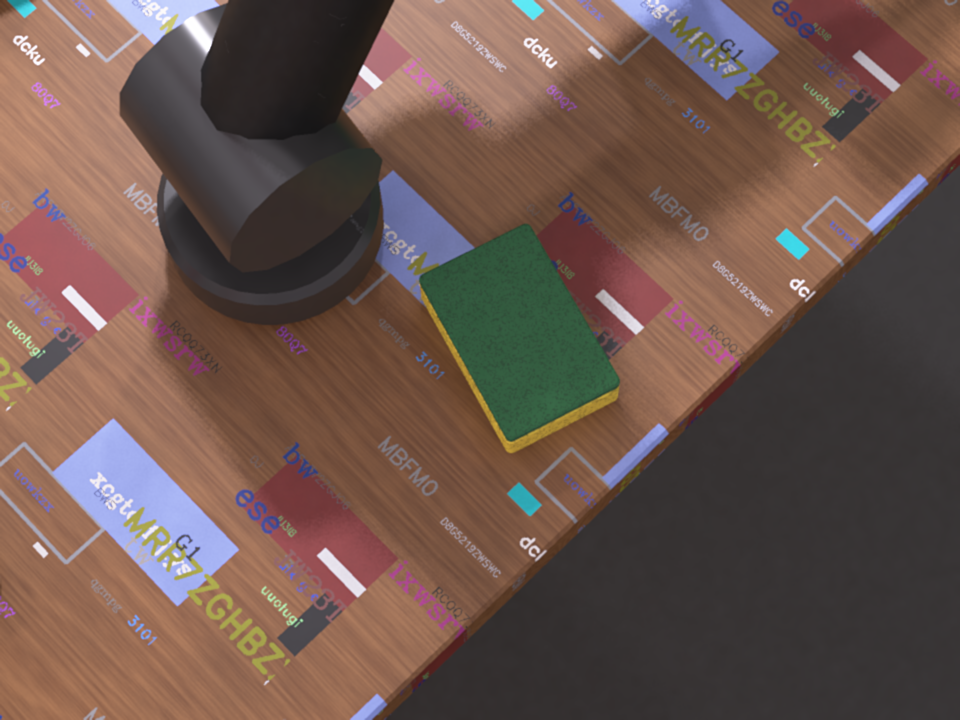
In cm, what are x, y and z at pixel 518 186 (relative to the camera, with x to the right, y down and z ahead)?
(1.9, -8.4, 99.4)

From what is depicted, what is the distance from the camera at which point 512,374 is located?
937 millimetres

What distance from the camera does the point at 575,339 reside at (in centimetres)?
94.2

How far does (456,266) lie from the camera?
0.954 metres

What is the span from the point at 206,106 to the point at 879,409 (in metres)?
0.921

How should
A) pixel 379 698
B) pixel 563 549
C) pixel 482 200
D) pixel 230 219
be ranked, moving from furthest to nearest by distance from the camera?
pixel 563 549, pixel 482 200, pixel 379 698, pixel 230 219

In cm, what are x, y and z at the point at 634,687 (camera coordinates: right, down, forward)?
(12.0, 25.3, 158.6)

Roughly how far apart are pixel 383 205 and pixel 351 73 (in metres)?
0.163

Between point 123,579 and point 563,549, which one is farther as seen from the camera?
point 563,549

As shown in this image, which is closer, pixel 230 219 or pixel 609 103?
pixel 230 219

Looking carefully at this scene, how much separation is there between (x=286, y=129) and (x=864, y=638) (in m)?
0.895

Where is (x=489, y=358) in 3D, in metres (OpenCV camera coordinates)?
(0.004, -0.001, 0.939)

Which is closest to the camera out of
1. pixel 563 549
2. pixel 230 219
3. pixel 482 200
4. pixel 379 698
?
pixel 230 219

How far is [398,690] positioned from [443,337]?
167 millimetres

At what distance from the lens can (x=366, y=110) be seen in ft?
3.310

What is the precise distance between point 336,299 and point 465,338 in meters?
0.068

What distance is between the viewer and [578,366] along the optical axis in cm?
93.7

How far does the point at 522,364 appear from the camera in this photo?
3.078 ft

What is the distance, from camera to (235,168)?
0.853m

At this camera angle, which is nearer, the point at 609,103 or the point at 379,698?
the point at 379,698

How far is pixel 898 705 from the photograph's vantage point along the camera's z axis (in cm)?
157.8

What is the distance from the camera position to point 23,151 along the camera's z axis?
1.005 metres

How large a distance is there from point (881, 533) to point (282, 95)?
91.9 centimetres
